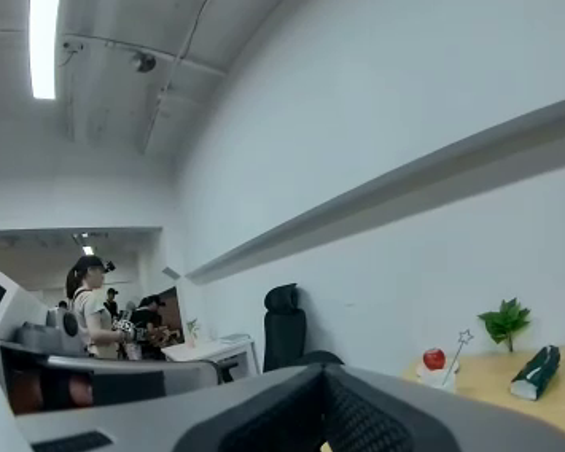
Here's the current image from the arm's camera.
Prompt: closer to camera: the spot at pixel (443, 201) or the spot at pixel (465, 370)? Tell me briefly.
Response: The spot at pixel (465, 370) is the nearer one.

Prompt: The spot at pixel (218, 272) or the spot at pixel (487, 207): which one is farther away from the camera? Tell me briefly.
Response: Probably the spot at pixel (218, 272).

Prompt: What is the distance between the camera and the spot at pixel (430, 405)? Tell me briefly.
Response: Maybe 5.5 cm.

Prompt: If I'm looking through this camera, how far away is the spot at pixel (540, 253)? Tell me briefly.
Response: Roughly 52.4 cm.

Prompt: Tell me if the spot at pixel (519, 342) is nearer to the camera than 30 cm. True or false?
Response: False

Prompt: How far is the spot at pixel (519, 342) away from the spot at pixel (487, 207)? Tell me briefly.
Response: I get 51.5 cm.

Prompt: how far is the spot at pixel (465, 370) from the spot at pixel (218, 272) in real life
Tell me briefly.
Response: Straight line: 232.3 cm.

